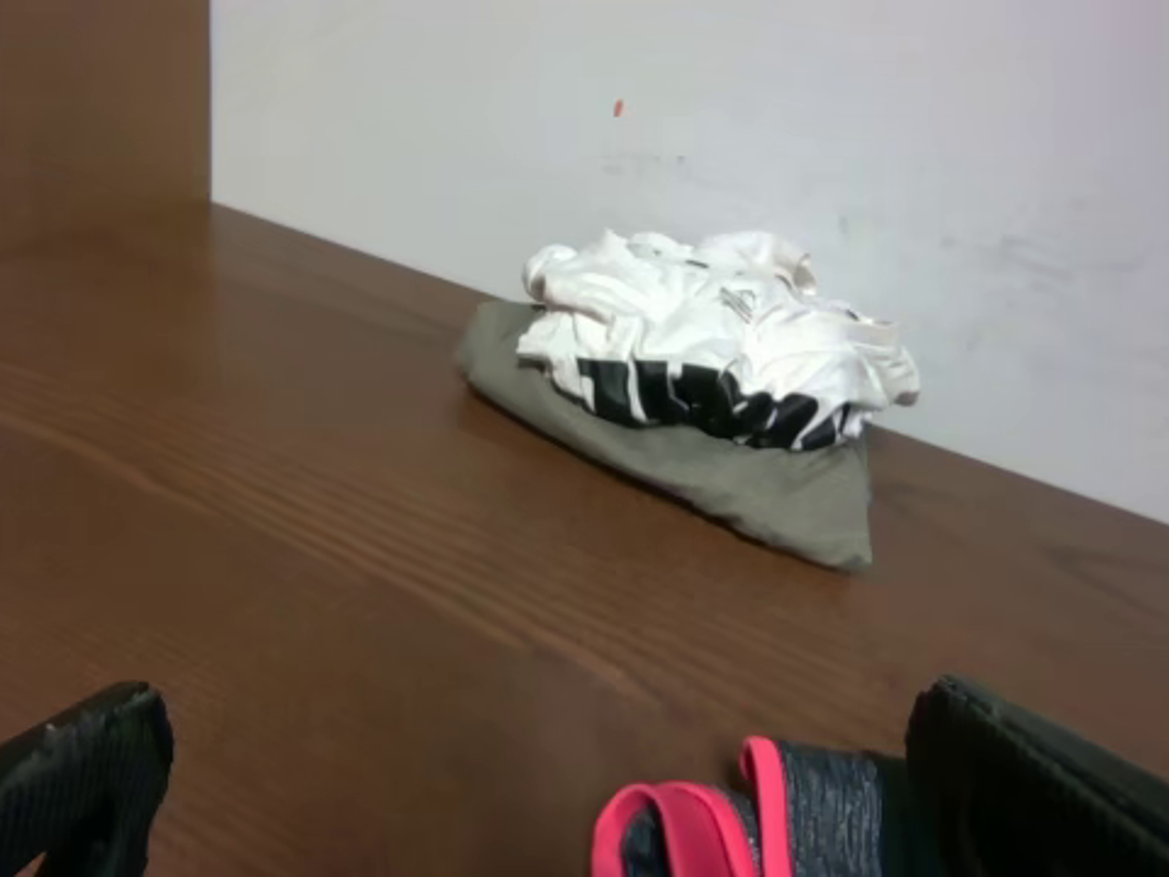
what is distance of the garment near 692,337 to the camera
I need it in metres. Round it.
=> 0.43 metres.
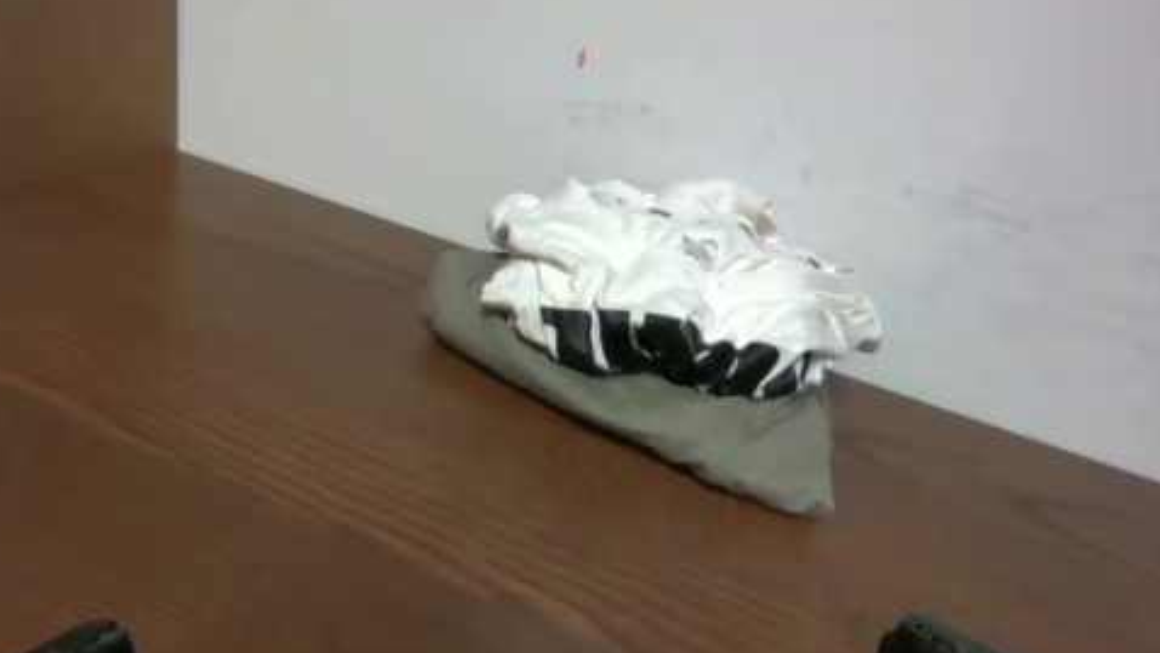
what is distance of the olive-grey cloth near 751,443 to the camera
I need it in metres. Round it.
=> 0.43 metres.
